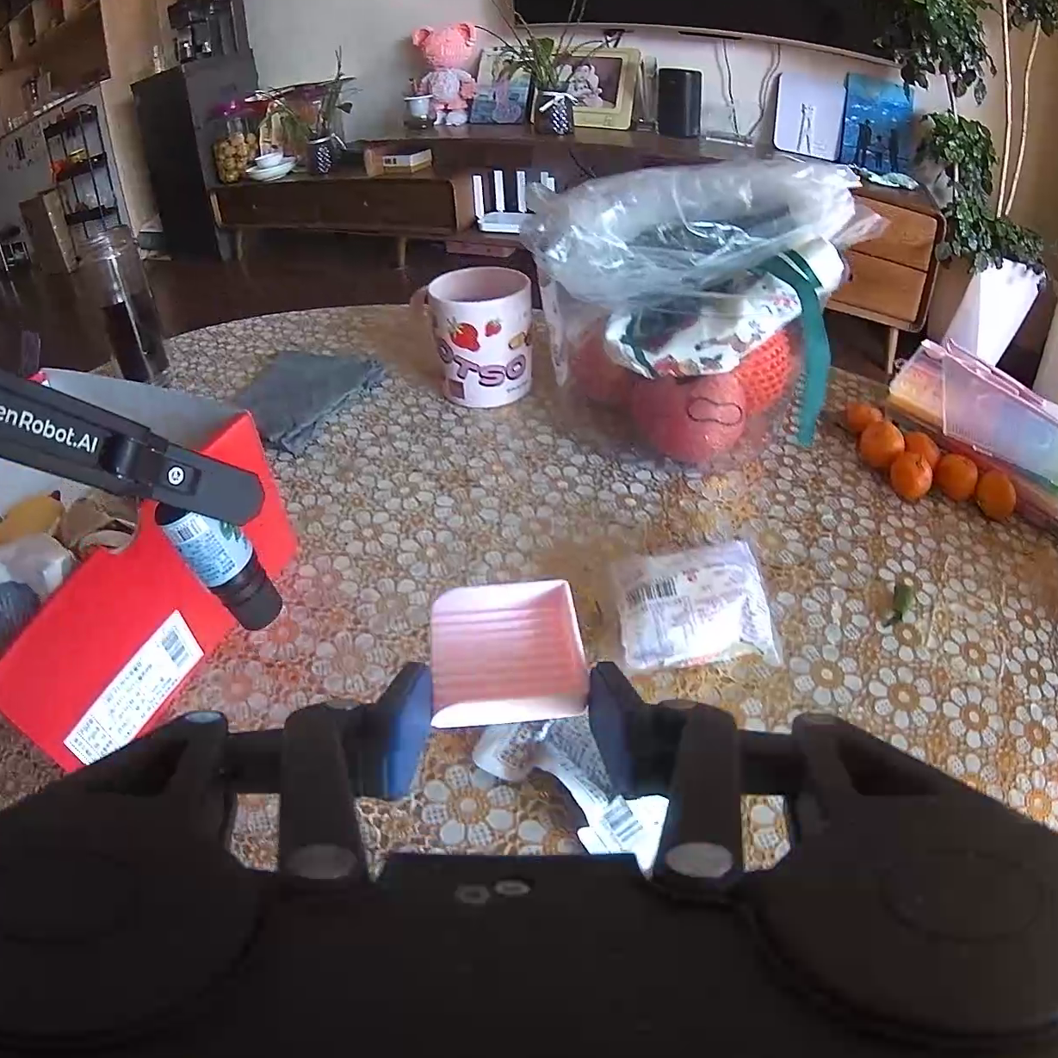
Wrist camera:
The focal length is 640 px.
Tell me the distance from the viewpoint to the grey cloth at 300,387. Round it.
Approx. 54 centimetres.
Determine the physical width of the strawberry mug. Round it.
Approx. 8 centimetres.
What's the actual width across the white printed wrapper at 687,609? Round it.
Approx. 8 centimetres.
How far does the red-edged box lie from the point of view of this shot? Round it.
Approx. 26 centimetres.
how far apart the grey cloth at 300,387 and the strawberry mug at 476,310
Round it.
Approx. 19 centimetres.
